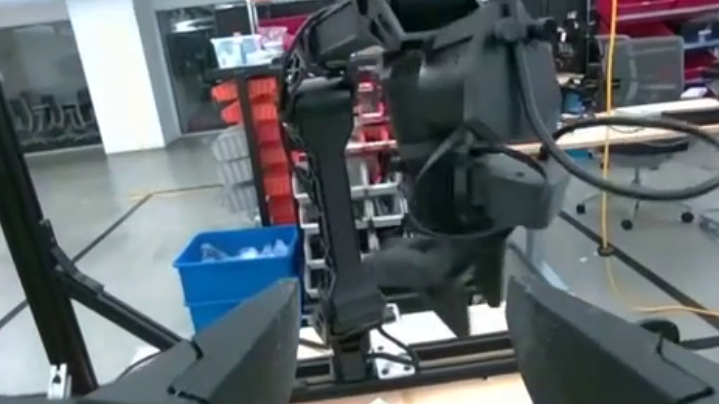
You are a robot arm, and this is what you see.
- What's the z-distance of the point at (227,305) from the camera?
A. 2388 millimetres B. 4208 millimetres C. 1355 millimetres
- A
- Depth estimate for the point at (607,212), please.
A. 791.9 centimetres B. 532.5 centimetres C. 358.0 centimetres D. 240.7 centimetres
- C
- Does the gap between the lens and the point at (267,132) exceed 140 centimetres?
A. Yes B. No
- A
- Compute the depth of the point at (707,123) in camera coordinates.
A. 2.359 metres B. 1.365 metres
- A
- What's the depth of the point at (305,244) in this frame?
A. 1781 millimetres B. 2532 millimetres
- B
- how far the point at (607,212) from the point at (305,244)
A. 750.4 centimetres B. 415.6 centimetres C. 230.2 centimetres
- C
